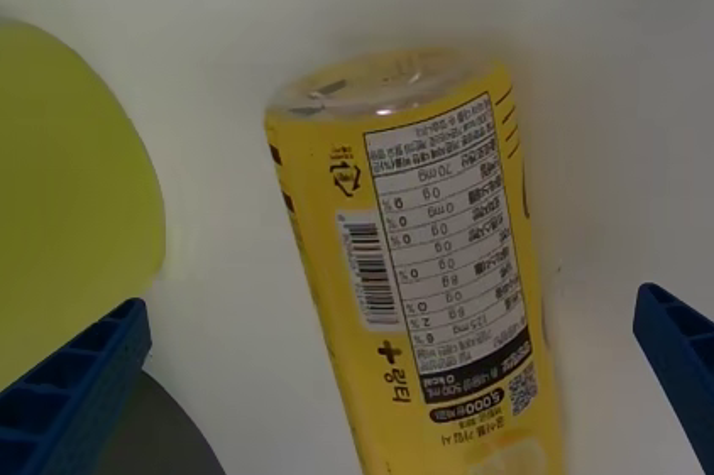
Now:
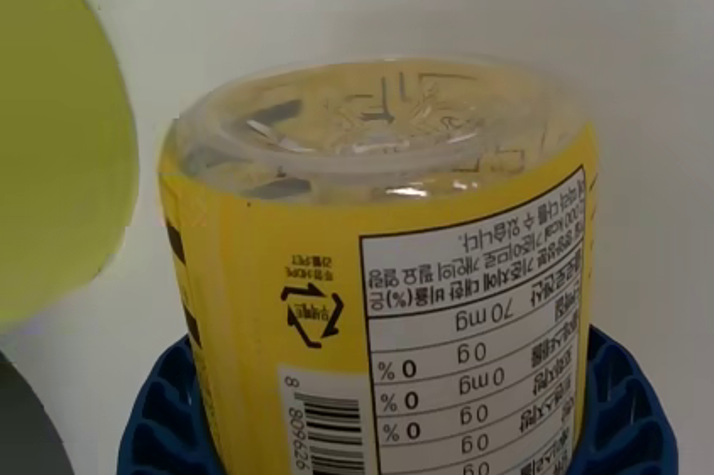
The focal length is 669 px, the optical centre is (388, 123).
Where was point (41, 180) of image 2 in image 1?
[70, 207]
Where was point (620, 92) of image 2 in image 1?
[449, 4]
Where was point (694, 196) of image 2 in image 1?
[534, 75]
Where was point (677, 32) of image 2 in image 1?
out of view
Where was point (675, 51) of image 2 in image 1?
out of view
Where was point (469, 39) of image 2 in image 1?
out of view
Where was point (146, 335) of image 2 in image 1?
[208, 311]
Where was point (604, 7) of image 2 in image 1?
out of view
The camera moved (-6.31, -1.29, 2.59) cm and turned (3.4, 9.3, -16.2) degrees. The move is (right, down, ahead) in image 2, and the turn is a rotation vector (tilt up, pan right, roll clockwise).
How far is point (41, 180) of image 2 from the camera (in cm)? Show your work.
In image 1: (70, 207)
Lens distortion: small
With the camera's turn undone = (70, 207) rotated by (-3.4, -9.3, 16.2) degrees = (-95, 139)
Parallax in x = -95 - 41 = -136 px
Pixels from centre = -95 - 388 = -483 px
Depth = (focal length × move right - pixels from centre × move ahead) / parallax = (669 × (-6.31) - (-483) × 2.59) / (-136) = (-4221.39 - (-1250.97)) / (-136) = -2970.42 / (-136) = 21.8 cm
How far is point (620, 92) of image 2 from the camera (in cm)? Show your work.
In image 1: (449, 4)
Lens distortion: small
With the camera's turn undone = (449, 4) rotated by (-3.4, -9.3, 16.2) degrees = (366, 51)
Parallax in x = 366 - 620 = -254 px
Pixels from centre = 366 - 388 = -22 px
Depth = (focal length × move right - pixels from centre × move ahead) / parallax = (669 × (-6.31) - (-22) × 2.59) / (-254) = (-4221.39 - (-56.98)) / (-254) = -4164.41 / (-254) = 16.4 cm
